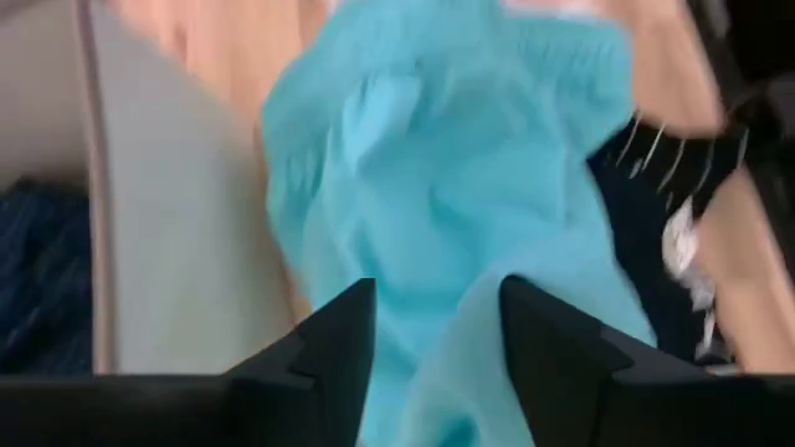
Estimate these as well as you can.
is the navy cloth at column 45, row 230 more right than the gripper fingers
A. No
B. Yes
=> A.
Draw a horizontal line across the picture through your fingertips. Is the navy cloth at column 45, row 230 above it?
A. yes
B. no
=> A.
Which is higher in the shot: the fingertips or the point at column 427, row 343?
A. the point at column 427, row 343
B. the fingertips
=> B.
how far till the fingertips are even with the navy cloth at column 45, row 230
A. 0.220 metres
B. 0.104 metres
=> A.
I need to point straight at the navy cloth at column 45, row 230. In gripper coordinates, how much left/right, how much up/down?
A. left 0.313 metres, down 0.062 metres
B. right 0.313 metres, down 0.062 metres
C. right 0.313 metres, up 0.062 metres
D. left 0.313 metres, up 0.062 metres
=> A.
